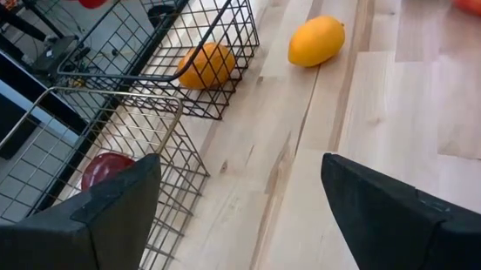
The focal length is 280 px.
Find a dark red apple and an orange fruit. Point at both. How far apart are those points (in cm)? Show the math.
Dark red apple: pixel (108, 164), depth ≈ 34.9 cm
Orange fruit: pixel (217, 69), depth ≈ 41.6 cm
Difference in the image plane ≈ 18.6 cm
Depth difference = 41.6 - 34.9 = 6.7 cm
Total distance = sqrt(difference in the image plane^2 + depth difference^2) = sqrt(18.6^2 + 6.7^2) = 19.8 cm
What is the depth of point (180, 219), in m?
0.339
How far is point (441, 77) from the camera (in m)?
0.307
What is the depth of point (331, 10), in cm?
45.0
